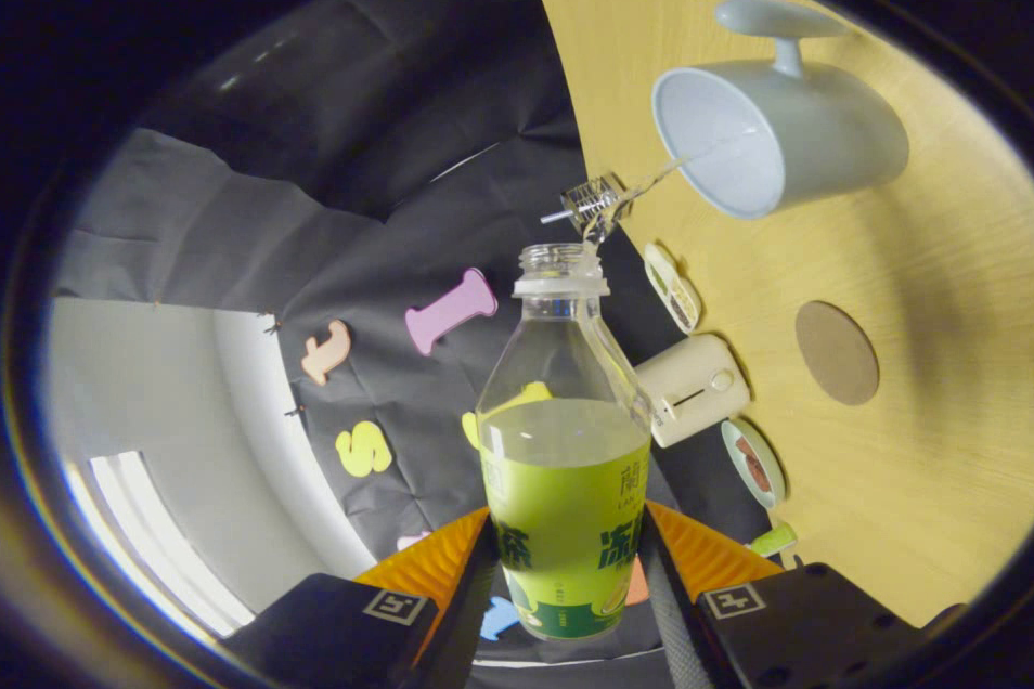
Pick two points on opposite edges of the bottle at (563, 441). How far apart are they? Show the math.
Real span ≈ 5.4 cm
Edges: (479, 444), (649, 438)
Apparent span = √((649 − 479)² + (444 − 438)²) = 170 px
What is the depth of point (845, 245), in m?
0.176
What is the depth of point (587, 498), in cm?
9.8
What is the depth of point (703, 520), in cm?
73.4
